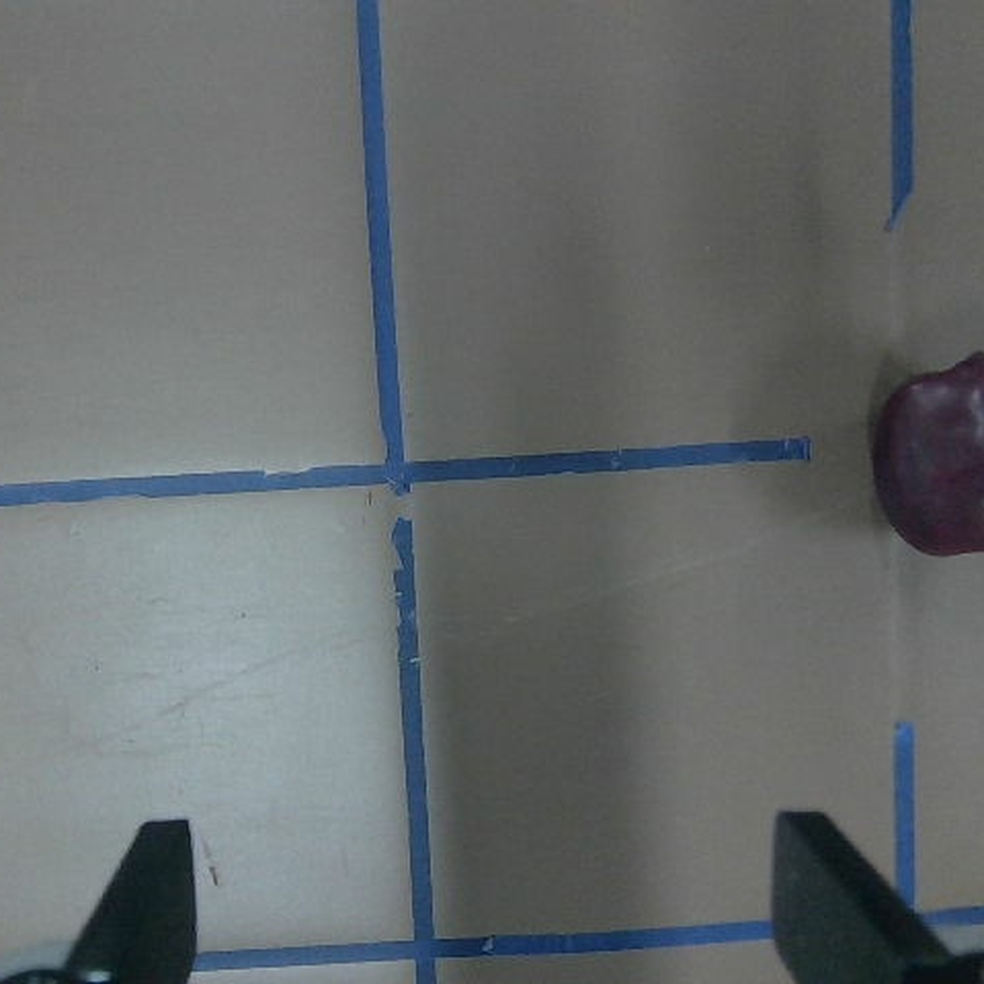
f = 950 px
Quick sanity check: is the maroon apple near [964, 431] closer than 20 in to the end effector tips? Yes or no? yes
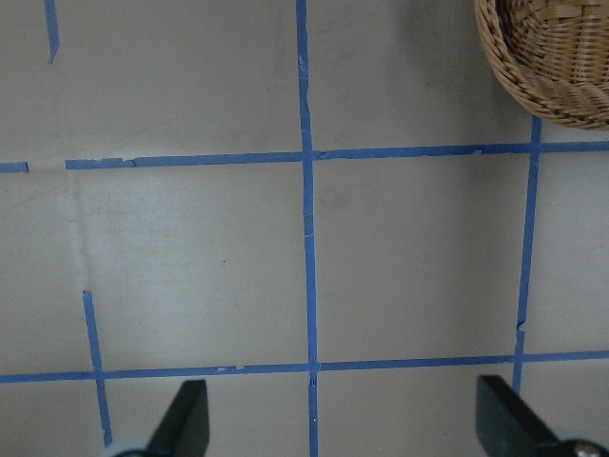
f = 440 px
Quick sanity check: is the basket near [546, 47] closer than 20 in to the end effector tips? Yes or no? yes
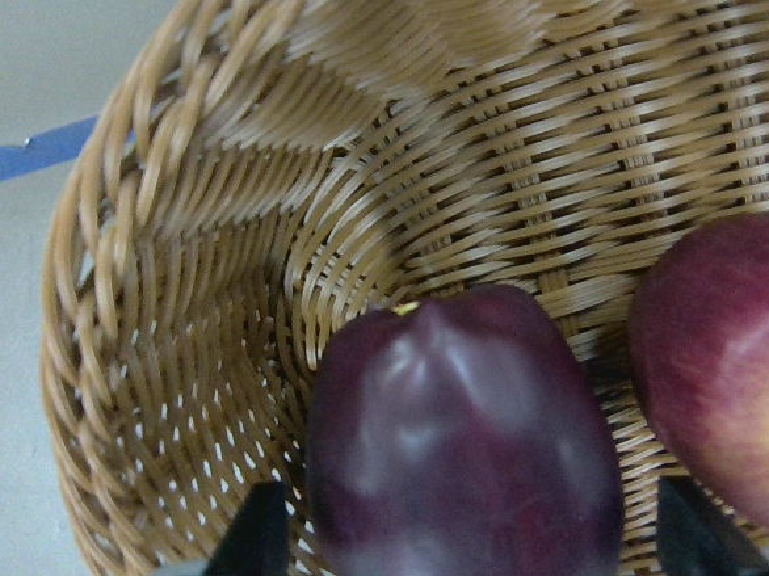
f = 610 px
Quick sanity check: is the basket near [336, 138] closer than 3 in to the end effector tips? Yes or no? no
